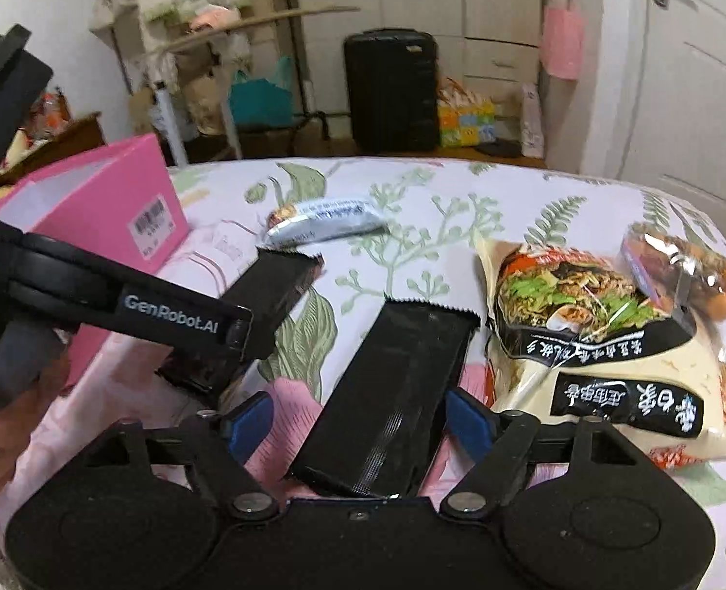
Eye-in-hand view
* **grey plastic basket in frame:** No
* **farther from lens, the spot at x=311, y=41 or the spot at x=571, y=162:** The spot at x=311, y=41
* **closest to lens, the small silver packet or the spot at x=464, y=79:** The small silver packet
* **distance the large noodle bag at x=581, y=347 to the spot at x=370, y=425:** 9.8cm
